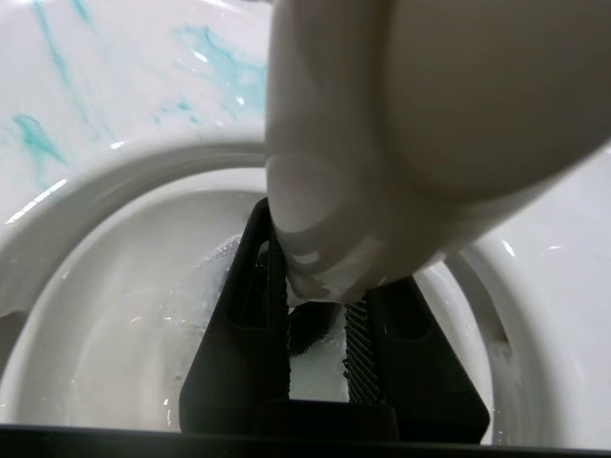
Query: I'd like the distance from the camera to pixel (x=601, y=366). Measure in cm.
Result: 17.7
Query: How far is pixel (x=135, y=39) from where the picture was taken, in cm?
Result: 16.7
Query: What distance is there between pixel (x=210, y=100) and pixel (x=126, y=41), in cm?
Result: 4.4
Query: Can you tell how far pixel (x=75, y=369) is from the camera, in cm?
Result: 26.1
